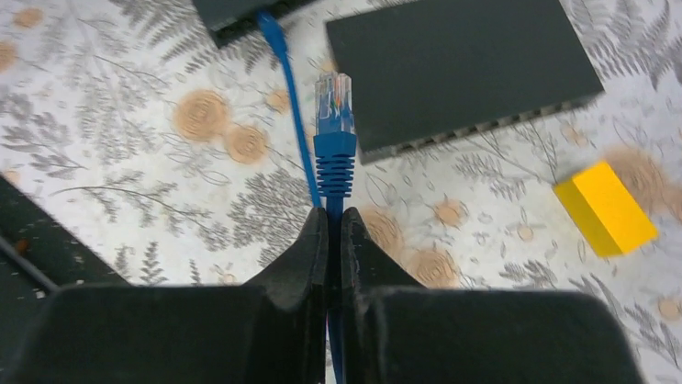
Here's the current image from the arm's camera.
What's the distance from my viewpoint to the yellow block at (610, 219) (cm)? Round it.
In this image, the depth of the yellow block at (610, 219) is roughly 22 cm.
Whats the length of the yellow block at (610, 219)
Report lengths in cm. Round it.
A ruler laid along the yellow block at (610, 219) would read about 5 cm.
